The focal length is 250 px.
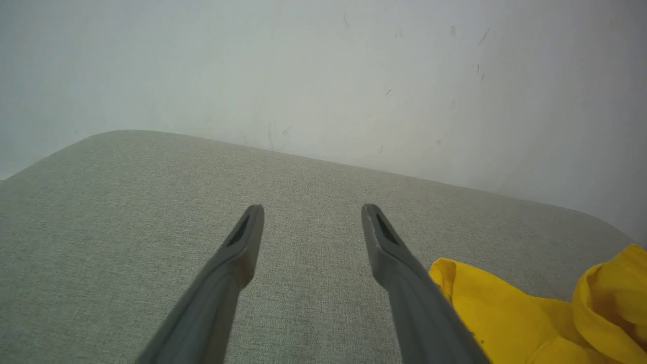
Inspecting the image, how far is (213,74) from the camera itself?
527 millimetres

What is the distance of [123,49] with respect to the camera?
0.505m

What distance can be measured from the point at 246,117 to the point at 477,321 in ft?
1.792

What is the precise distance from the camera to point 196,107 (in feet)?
1.863

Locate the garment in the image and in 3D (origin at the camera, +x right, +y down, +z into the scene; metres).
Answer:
[530,319], at (0.181, 0.126, 0.207)

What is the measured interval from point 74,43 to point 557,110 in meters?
1.069

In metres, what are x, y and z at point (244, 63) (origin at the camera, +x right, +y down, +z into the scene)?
(-0.161, -0.232, 0.514)

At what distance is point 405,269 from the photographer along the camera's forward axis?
69mm

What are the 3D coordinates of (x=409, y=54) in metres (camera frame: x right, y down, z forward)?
(0.174, -0.241, 0.492)

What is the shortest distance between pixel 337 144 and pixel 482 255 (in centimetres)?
38.9

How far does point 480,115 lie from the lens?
21.69 inches

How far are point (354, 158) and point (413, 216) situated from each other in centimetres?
31.1

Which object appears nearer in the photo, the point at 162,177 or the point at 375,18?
the point at 162,177

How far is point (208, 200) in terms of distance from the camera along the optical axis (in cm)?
28.9

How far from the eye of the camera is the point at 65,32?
0.488 m

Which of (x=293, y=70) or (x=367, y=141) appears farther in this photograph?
(x=367, y=141)

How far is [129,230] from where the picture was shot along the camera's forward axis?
0.236m

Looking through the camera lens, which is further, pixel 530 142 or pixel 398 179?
pixel 530 142
